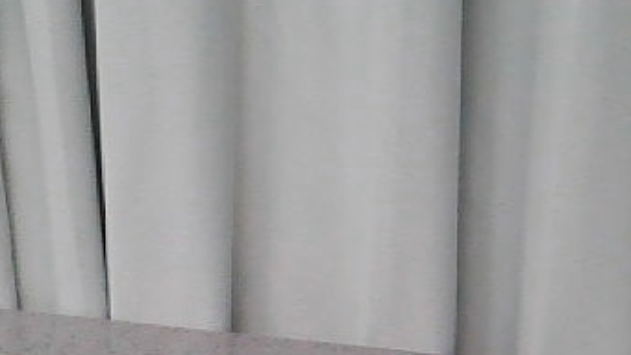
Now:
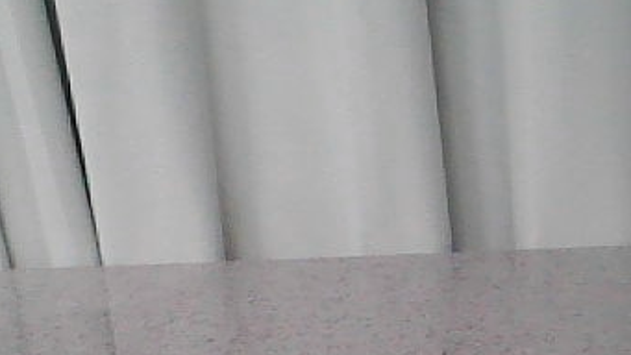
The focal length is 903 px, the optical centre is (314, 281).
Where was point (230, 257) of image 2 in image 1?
[237, 330]
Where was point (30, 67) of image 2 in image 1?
[64, 119]
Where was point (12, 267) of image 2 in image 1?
[20, 308]
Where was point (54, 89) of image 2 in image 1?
[85, 143]
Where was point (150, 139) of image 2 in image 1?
[173, 205]
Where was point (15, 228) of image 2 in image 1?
[27, 269]
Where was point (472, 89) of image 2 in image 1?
[495, 201]
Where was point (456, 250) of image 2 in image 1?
[458, 354]
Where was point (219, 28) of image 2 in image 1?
[254, 105]
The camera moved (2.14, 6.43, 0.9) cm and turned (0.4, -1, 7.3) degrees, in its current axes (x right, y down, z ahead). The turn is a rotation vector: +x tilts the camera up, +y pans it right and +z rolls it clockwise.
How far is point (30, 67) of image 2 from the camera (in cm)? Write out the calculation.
Same point in image 1: (64, 119)
Lens distortion: small
Corrected for the turn = (64, 119) rotated by (-0.4, 1, -7.3) degrees = (63, 158)
Shift in y = 158 - 67 = 91 px
Pixels from centre = 158 - 281 = -123 px
Depth = (focal length * move down - pixels from centre * move ahead) / shift = (903 * 6.43 - (-123) * 0.9) / 91 = (5806.29 - (-110.7)) / 91 = 5916.99 / 91 = 65.0 cm
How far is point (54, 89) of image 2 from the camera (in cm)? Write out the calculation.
Same point in image 1: (85, 143)
Lens distortion: small
Corrected for the turn = (85, 143) rotated by (-0.4, 1, -7.3) degrees = (87, 179)
Shift in y = 179 - 89 = 90 px
Pixels from centre = 179 - 281 = -102 px
Depth = (focal length * move down - pixels from centre * move ahead) / shift = (903 * 6.43 - (-102) * 0.9) / 90 = (5806.29 - (-91.8)) / 90 = 5898.09 / 90 = 65.5 cm
